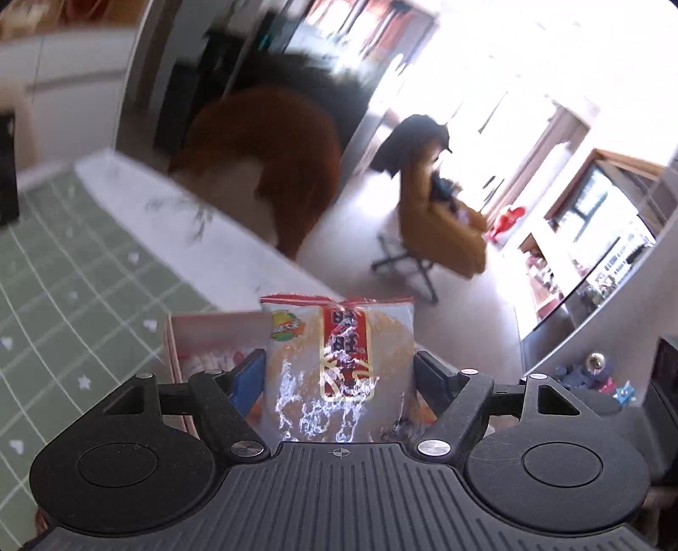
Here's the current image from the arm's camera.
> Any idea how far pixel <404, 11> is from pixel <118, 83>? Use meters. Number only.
3.844
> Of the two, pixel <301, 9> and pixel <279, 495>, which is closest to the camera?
pixel <279, 495>
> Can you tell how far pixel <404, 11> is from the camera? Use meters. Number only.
2.969
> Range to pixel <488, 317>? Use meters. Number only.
2.471
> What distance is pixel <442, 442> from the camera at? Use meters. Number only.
0.062
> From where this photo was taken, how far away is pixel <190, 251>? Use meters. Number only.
0.399
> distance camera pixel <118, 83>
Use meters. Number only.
0.870
